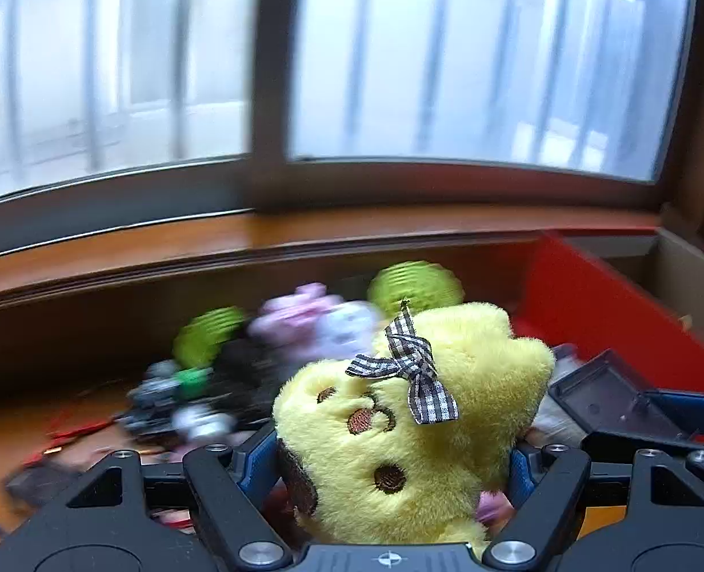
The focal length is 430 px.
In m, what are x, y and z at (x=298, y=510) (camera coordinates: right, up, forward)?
(-0.017, -0.065, 0.112)

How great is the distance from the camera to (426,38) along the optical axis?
54.0cm

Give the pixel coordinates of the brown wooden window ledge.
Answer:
[209, 241]

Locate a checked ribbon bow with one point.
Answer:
[409,376]

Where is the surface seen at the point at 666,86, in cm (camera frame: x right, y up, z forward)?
(54.3, 37.6, 55.0)

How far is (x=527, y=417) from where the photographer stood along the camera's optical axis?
115mm

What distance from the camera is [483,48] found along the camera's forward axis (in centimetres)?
57.0

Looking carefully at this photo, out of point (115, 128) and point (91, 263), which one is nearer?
point (91, 263)

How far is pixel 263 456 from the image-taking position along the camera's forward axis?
0.368 ft

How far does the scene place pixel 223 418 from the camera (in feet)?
0.86

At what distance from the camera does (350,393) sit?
120 millimetres

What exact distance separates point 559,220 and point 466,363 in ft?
1.50

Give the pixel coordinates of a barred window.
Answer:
(380, 47)

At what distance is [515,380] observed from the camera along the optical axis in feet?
0.38

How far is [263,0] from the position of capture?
13.13 inches

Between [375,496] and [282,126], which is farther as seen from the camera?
[282,126]

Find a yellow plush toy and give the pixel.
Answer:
[415, 425]

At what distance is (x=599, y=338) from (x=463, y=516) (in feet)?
0.99

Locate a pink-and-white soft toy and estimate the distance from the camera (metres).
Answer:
[318,318], 0.301 metres

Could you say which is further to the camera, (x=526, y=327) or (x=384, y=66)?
(x=384, y=66)

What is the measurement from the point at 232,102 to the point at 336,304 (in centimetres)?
34.8

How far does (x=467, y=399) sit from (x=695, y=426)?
0.12m
